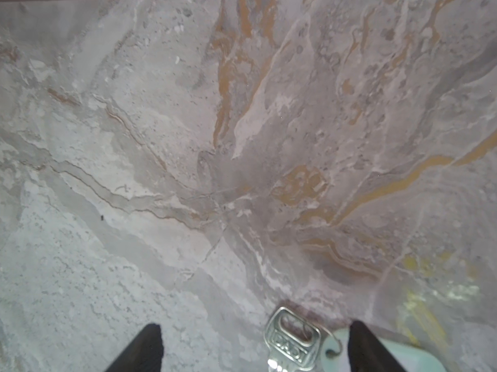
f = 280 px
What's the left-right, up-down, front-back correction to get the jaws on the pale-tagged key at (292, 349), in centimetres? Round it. Should be 2 cm to the right, 3 cm down and 2 cm forward.
